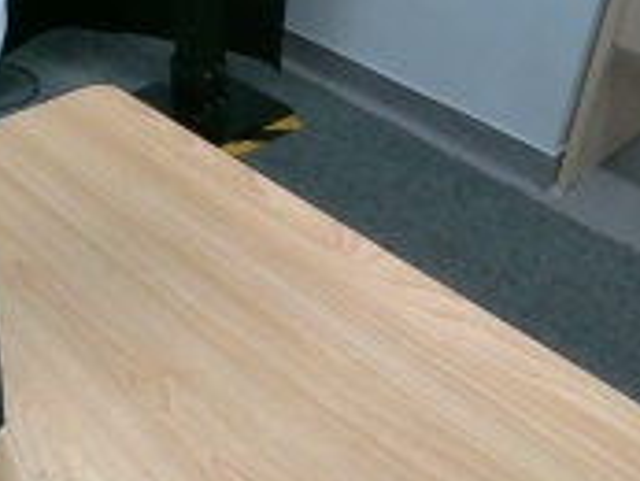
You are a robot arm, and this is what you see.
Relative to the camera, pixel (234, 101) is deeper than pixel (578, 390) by 1.4 meters.
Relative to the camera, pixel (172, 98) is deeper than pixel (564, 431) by 1.4 meters.
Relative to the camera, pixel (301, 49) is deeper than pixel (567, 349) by 0.7 meters.
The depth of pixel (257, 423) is 0.4 meters.
